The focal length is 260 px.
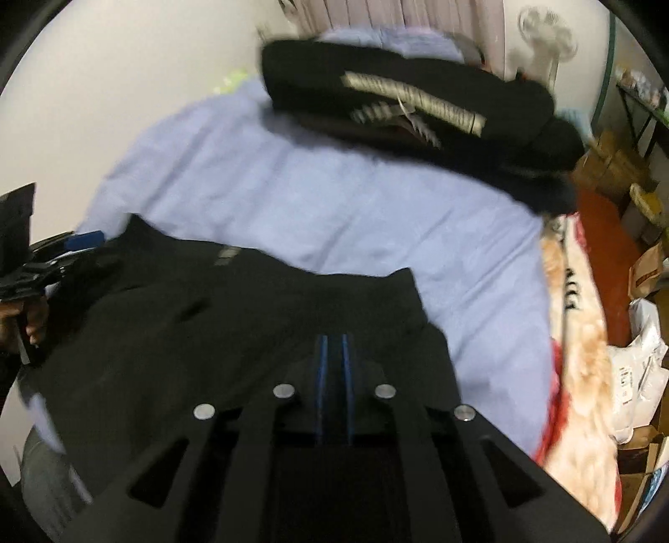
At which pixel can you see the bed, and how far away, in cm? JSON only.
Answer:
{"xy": [390, 191], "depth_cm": 26.2}

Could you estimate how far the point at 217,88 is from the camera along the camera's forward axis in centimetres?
74.2

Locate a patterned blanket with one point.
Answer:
[577,334]

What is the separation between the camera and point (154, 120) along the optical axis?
59.0 cm

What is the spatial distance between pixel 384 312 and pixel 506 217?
0.610ft

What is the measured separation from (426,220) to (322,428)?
22.0 cm

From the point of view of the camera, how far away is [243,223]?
0.943 ft

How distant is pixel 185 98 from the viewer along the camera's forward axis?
0.67 meters

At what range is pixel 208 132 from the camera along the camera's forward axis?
1.151ft

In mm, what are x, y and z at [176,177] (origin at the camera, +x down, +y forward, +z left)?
(-164, 330, 253)

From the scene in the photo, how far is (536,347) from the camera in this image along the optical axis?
15.4 centimetres

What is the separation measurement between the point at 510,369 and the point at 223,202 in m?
0.38

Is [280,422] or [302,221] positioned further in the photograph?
[302,221]

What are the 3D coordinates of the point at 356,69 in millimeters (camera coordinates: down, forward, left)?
(-268, 244, -28)

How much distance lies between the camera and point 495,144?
0.750 ft

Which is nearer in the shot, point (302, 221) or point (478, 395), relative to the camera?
point (478, 395)

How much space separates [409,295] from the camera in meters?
0.17

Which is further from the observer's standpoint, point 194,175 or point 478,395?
point 194,175

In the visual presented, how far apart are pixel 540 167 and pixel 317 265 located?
313 mm
